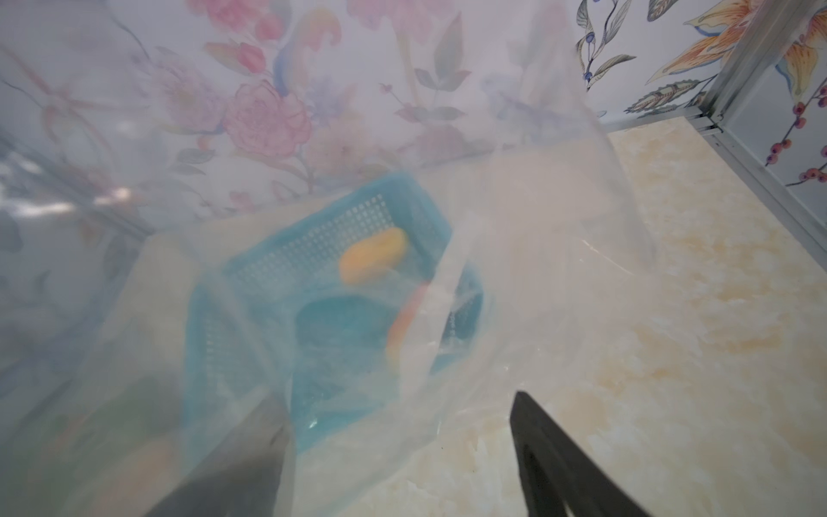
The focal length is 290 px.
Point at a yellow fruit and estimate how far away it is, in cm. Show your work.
Location: (374, 255)
Opposite edges: (339, 272), (407, 243)
Apparent size = √((407 − 339)² + (272 − 243)²) = 74 px
True size ≈ 11.7 cm
Distance = focal length × true size / apparent size = 290 × 11.7 / 74 = 45.9 cm
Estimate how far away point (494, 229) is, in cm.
46.3
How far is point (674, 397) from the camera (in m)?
0.30
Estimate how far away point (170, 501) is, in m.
0.06
